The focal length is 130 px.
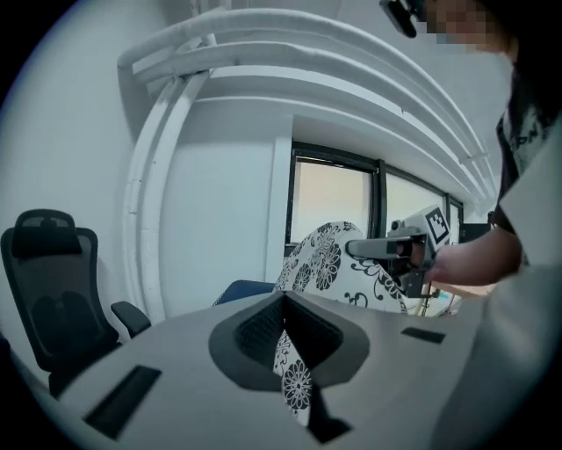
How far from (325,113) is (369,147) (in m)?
0.495

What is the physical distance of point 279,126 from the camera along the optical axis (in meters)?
0.709

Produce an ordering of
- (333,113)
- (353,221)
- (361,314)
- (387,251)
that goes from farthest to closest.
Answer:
(353,221) → (333,113) → (387,251) → (361,314)

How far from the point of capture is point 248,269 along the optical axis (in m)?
0.705

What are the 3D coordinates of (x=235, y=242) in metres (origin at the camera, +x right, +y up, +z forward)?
(-0.247, -0.089, 0.700)

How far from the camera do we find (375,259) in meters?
0.178

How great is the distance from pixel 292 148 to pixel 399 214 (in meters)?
1.313

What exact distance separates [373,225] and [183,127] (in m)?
1.730

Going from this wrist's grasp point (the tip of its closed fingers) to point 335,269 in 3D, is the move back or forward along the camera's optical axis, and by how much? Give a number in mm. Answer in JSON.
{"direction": "forward", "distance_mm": 85}

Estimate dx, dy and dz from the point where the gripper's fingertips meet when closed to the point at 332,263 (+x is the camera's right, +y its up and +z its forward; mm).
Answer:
(76, -8, 94)

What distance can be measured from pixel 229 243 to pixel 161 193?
1.411 ft

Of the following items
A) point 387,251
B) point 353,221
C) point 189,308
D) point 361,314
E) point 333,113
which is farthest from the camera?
point 353,221

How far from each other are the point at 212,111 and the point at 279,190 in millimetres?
759

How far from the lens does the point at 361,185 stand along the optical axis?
1.133 m

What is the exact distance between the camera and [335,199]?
3.647ft

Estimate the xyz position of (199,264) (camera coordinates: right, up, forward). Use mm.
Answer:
(-470, -222, 683)

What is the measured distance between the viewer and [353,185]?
1124 mm

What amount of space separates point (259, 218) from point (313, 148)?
795mm

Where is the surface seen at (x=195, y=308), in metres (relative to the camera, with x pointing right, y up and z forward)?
(-0.543, -0.528, 0.674)

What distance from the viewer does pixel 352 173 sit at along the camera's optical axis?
3.670 ft

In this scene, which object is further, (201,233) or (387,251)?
(201,233)

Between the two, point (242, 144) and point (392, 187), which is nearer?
point (242, 144)

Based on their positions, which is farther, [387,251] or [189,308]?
[189,308]

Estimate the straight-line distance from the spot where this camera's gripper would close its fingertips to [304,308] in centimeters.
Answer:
2.9

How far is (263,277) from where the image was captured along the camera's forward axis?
27.96 inches

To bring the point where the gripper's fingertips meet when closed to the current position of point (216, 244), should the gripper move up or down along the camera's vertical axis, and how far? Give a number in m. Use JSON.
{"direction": "down", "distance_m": 0.052}

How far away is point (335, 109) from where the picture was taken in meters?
0.758
